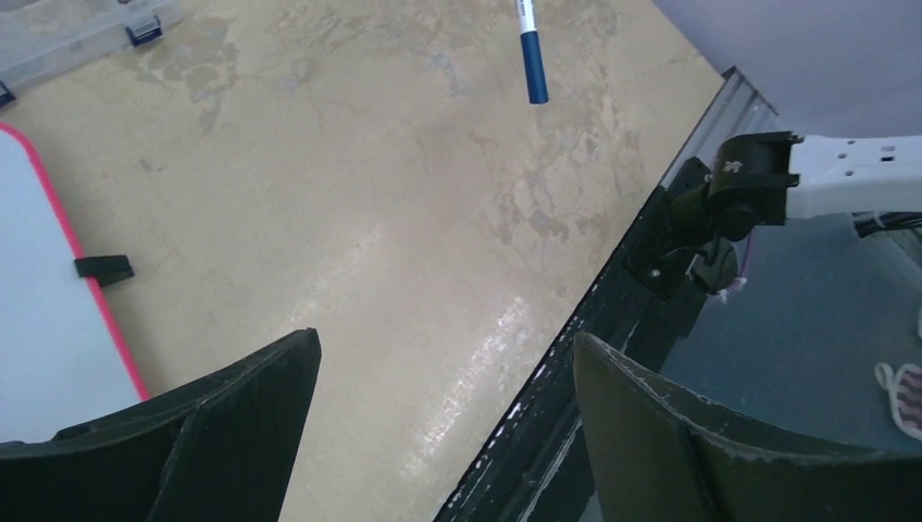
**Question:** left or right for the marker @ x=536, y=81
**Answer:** right

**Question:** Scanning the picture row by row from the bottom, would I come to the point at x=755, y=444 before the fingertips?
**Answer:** yes

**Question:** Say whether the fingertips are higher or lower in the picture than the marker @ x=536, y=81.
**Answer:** lower

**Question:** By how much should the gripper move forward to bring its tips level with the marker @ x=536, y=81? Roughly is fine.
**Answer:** about 19 centimeters

